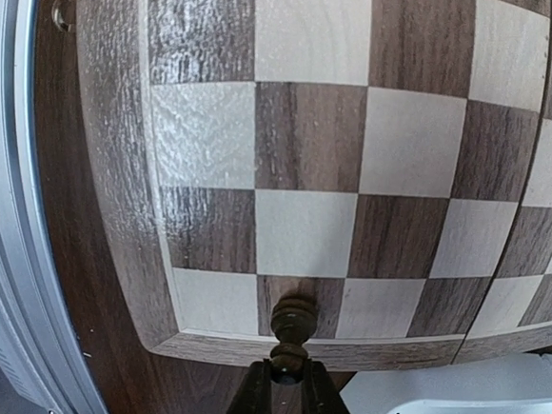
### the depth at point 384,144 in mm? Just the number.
84

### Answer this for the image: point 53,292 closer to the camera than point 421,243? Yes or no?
No.

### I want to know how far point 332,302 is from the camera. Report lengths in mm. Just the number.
109

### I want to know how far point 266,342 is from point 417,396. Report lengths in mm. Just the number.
71

